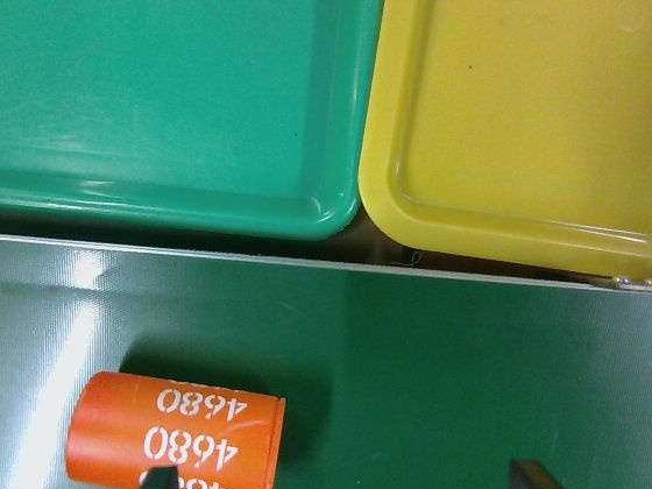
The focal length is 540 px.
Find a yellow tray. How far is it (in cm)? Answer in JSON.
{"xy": [516, 144], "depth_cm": 29.2}
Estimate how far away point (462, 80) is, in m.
0.288
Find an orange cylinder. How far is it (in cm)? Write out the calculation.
Location: (136, 424)
Edge pixels: (72, 423), (277, 455)
Apparent size = sqrt((277 - 72)^2 + (455 - 423)^2) = 207 px
True size: about 8.2 cm
Distance from the camera = focal length * true size / apparent size = 540 * 8.2 / 207 = 21.4 cm
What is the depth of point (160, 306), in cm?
23.6
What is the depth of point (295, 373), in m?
0.238
